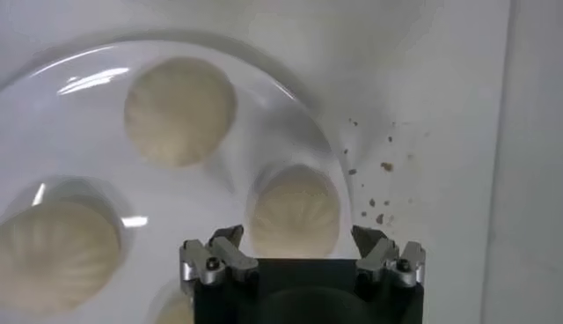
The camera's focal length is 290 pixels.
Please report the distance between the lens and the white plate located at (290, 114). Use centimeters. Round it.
26 cm

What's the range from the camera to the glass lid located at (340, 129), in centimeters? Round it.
I can't find the glass lid in this picture.

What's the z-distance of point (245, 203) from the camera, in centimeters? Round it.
26 cm

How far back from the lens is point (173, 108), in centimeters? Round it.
23 cm

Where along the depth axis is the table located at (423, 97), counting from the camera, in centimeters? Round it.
31 cm

